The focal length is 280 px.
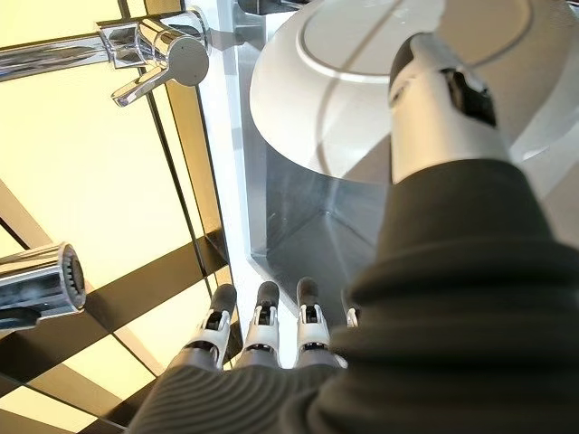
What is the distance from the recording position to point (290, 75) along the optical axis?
145mm

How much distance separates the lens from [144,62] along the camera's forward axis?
252 millimetres

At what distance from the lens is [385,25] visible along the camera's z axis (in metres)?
0.142

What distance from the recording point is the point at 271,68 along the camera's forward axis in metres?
0.155

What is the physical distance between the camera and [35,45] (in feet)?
0.707

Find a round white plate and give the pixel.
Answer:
[335, 108]

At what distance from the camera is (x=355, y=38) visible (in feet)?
0.464

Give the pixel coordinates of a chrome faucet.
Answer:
(157, 53)

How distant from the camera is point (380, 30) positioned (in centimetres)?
14.2
